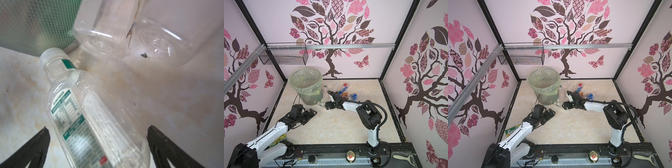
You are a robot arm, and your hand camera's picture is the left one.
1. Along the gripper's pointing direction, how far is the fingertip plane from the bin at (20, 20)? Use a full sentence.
Only counting the approach direction, the bin at (20, 20) is forward of the fingertip plane by 0.052 meters.
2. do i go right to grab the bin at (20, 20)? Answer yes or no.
no
